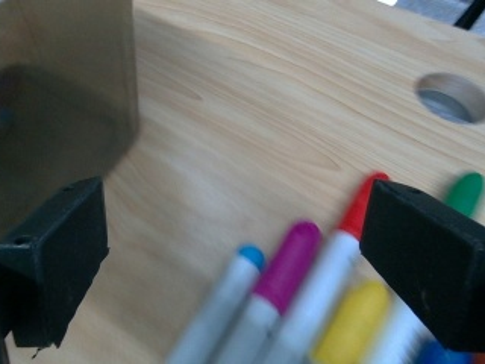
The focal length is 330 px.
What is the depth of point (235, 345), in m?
0.132
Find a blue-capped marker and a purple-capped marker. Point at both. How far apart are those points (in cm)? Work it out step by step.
Blue-capped marker: at (206, 329), depth ≈ 13.5 cm
Purple-capped marker: at (285, 272), depth ≈ 14.6 cm
Offset across the image ≈ 4.1 cm
Depth offset = 14.6 - 13.5 = 1.1 cm
Distance = √(offset across the image² + depth offset²) = √(4.1² + 1.1²) = 4.2 cm
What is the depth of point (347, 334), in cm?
13.4
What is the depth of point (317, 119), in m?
0.215
